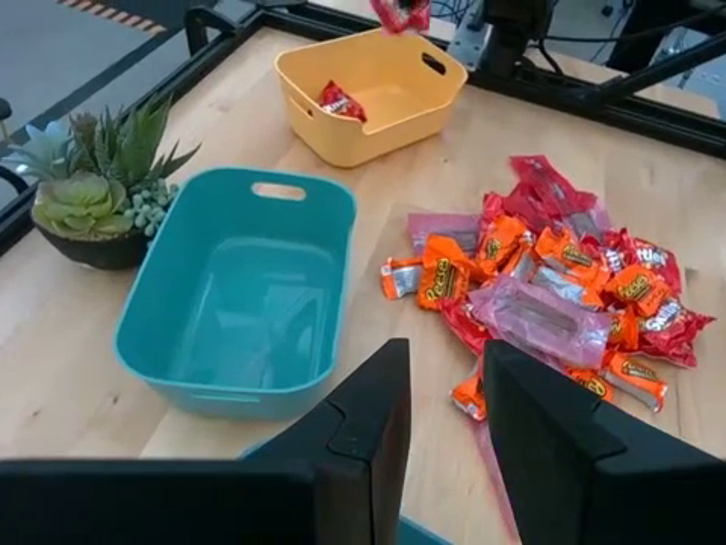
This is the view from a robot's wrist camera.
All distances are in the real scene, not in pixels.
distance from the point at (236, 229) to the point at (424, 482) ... 0.279 meters
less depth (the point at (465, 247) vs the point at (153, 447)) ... the point at (153, 447)
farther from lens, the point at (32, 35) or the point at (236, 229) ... the point at (32, 35)
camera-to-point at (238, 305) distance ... 0.439 meters
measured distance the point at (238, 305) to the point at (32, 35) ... 2.578 meters
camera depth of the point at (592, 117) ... 0.682 meters
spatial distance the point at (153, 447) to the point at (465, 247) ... 0.327 meters
